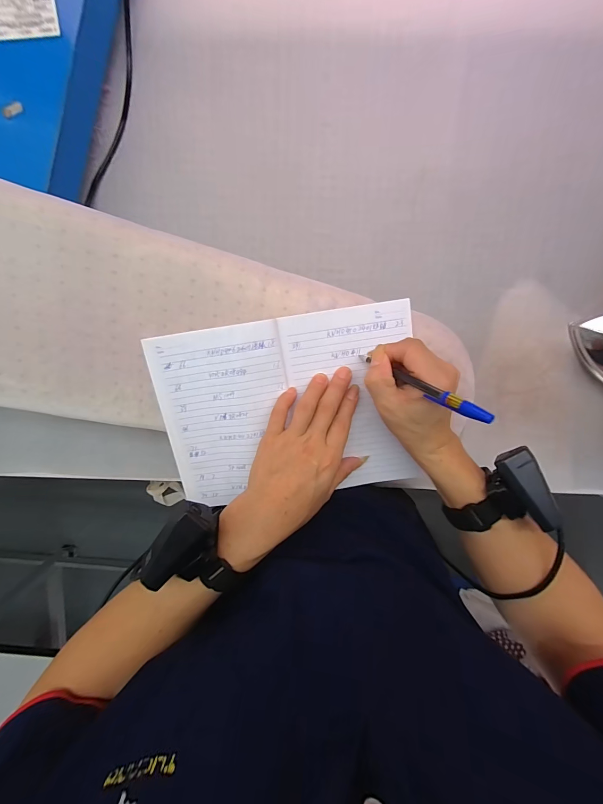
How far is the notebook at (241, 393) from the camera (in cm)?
36.1
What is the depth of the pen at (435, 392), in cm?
28.6
